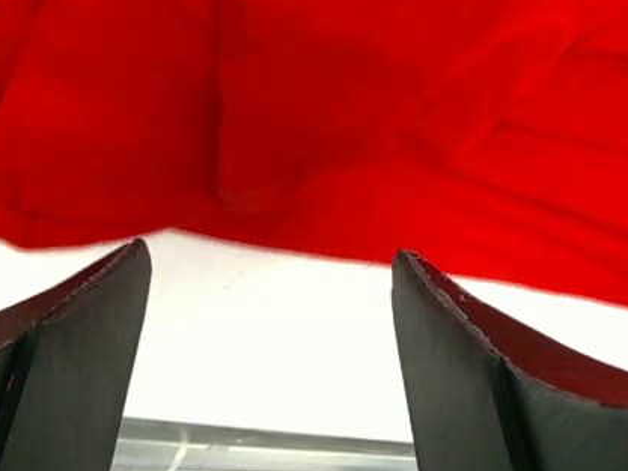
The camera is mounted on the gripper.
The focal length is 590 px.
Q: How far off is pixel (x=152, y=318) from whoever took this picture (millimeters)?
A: 268 millimeters
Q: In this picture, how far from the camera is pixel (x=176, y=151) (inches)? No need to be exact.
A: 9 inches
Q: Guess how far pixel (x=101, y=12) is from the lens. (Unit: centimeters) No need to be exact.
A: 19 centimeters
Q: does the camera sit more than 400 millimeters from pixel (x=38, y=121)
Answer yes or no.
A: no
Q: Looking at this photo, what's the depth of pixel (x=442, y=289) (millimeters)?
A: 116 millimeters
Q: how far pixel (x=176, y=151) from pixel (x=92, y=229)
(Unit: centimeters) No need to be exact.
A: 4 centimeters
